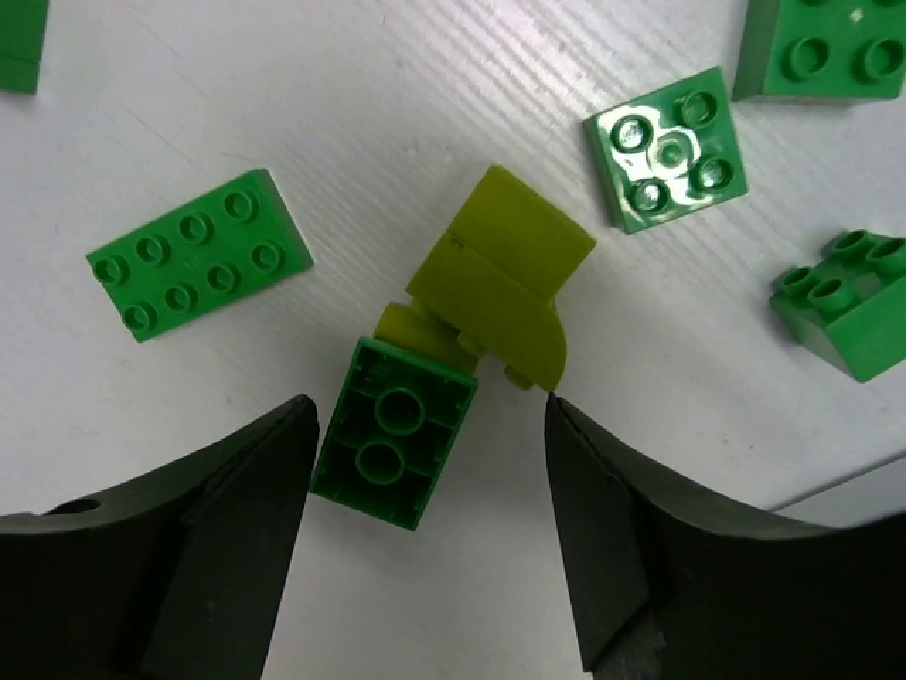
Is it the green brick near (666,152) or the green lego near (231,241) that's closer to the camera? Reply in plain English. The green brick is closer.
need distance the green brick near (666,152) to the green lego near (231,241)
Reply in plain English. 0.122 m
Across, is the green lego near (231,241) bigger than 0.013 m? Yes or no? Yes.
